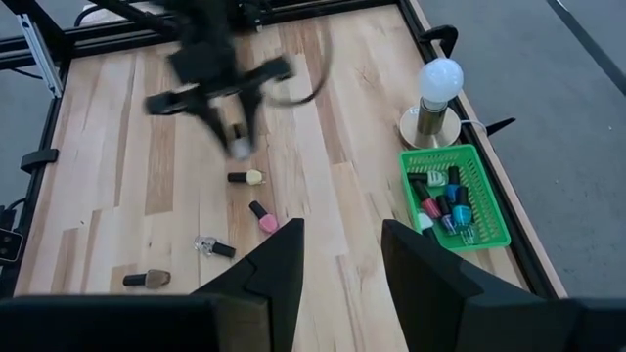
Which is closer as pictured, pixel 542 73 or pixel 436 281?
pixel 436 281

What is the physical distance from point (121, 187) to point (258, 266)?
562 mm

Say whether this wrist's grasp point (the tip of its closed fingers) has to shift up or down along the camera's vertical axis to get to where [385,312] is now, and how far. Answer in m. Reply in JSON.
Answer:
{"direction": "down", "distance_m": 0.164}

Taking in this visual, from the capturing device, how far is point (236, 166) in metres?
0.543

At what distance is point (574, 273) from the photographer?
50.32 inches

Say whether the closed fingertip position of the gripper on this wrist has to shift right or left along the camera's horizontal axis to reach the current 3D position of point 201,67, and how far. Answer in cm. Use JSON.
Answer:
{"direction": "left", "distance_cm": 12.6}

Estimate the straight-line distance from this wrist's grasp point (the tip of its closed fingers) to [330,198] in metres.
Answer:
0.399

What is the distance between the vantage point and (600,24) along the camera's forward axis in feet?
6.374

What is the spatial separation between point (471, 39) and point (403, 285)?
225.9 cm

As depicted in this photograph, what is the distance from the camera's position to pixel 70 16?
75.2cm

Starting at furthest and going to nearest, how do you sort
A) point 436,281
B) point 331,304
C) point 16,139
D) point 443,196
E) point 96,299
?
point 16,139
point 443,196
point 331,304
point 436,281
point 96,299

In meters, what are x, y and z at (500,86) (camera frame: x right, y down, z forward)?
(1.040, -0.508, 1.754)

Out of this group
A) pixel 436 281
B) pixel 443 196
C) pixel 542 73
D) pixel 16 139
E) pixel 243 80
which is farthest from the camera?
pixel 542 73

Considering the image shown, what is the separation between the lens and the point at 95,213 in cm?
51.5

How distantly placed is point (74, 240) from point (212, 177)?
9.16 inches

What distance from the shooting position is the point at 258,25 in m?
0.700

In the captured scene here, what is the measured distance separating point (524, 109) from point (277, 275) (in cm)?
200.4

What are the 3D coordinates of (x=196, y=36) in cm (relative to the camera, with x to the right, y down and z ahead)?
(-13.3, -16.0, 35.7)

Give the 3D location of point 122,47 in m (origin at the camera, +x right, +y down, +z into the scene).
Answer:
(-0.421, -0.287, 0.692)

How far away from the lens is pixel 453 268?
0.070 meters

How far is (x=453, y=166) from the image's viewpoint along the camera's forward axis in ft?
1.628

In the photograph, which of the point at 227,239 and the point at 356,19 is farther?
the point at 356,19

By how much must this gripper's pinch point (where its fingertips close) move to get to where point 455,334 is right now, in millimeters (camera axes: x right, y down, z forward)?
(17, 12, -49)

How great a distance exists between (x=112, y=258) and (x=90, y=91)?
37.3 centimetres

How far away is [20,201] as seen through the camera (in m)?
0.522

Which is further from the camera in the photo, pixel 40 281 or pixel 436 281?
pixel 40 281

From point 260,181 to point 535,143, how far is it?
1.601 metres
